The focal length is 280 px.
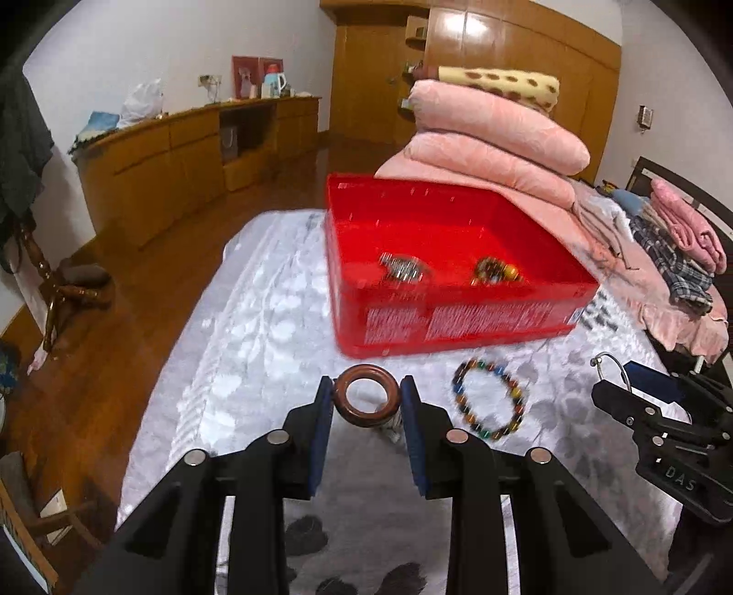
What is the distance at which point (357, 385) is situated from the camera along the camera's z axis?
18.7 centimetres

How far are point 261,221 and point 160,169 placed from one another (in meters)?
1.213

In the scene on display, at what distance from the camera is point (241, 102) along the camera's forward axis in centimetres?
126.7

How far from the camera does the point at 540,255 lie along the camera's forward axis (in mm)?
289

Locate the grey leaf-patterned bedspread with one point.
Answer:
(256, 348)

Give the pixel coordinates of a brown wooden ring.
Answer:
(366, 417)

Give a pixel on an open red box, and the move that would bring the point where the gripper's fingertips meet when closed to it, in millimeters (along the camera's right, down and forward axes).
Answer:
[457, 316], offset (63, -31, 55)

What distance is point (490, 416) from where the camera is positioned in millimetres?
175

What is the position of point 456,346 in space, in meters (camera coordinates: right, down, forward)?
(0.070, 0.027, 0.210)

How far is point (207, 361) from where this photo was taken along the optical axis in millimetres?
184

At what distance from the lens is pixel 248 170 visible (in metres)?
1.594

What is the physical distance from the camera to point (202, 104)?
4.426 ft

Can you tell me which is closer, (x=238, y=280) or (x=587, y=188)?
(x=238, y=280)

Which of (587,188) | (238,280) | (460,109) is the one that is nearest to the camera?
(238,280)

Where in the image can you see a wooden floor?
(114, 330)

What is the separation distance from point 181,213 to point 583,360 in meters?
1.695

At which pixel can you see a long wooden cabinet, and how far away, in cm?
(173, 160), 102.4 cm

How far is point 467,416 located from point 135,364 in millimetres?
1005

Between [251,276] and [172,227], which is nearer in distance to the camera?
[251,276]

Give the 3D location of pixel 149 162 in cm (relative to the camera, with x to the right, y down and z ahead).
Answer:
(-102.9, -70.5, 88.9)

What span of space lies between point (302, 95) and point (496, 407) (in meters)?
2.674

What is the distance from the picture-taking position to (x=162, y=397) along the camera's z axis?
15.6 centimetres
